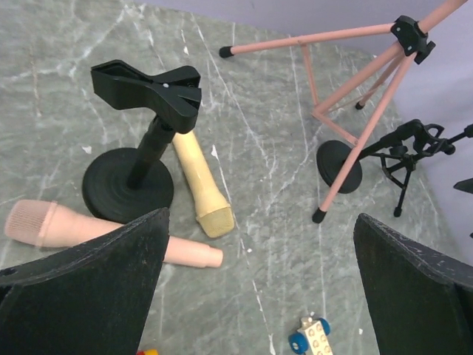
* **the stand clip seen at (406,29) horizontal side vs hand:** Right
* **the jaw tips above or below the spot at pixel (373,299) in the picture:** Above
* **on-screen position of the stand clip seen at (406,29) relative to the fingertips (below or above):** Above
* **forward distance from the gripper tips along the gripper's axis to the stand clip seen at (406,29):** 36.9 cm
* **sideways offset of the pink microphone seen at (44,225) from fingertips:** Left by 22.0 cm
